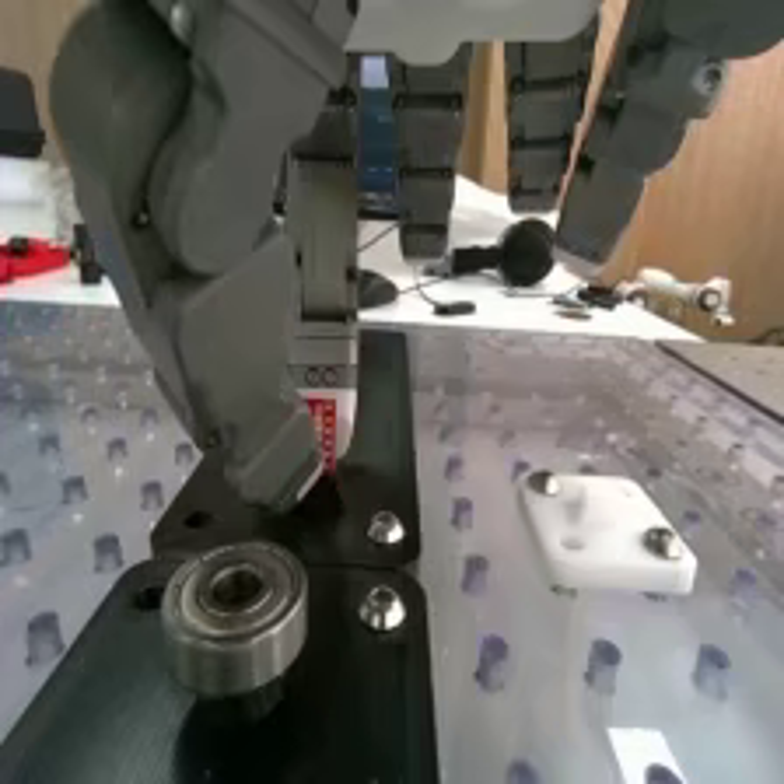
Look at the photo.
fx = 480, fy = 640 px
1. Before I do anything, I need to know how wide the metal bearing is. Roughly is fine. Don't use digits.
Two centimetres.
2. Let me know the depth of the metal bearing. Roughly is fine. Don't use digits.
Eight centimetres.
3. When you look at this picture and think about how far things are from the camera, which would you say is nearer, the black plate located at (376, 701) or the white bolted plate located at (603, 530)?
The black plate.
